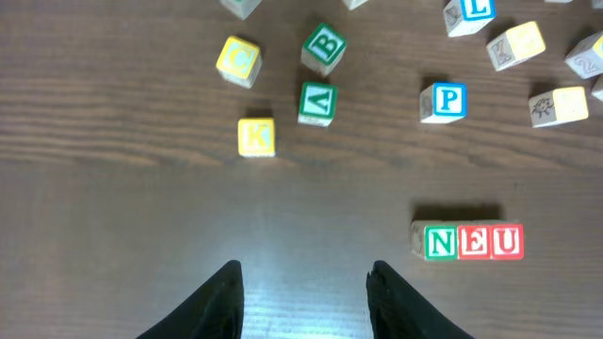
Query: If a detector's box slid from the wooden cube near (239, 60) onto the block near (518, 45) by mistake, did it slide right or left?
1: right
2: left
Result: 1: right
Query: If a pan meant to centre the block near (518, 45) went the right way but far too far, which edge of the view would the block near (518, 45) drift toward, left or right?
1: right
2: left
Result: 2: left
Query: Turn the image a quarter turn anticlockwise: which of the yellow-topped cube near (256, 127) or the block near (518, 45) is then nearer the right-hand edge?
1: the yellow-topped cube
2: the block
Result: 1: the yellow-topped cube
